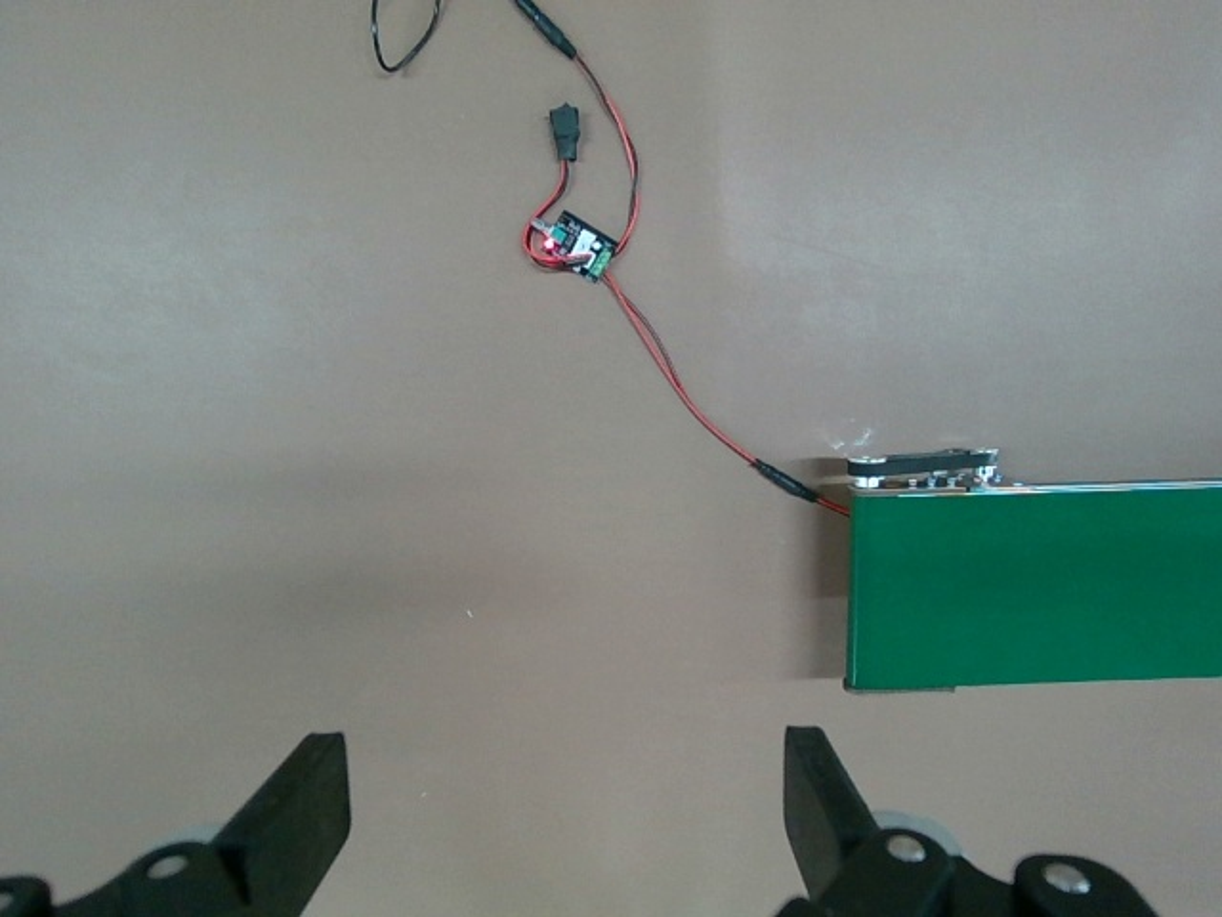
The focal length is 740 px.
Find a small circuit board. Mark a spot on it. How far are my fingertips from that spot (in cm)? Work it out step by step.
Where the fingertips would meet: at (570, 746), depth ≈ 16.4 cm
Small circuit board: at (575, 239), depth ≈ 56.0 cm
Forward = object depth − fingertip depth = 56.0 − 16.4 = 39.6 cm
Right of the fingertips ≈ -2.1 cm
Down from the fingertips ≈ -23.4 cm
Distance = √(forward² + right² + down²) = √(39.6² + (-2.1)² + (-23.4)²) = 46.0 cm
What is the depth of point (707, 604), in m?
0.619
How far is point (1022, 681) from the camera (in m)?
0.554
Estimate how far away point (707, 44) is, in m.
0.548
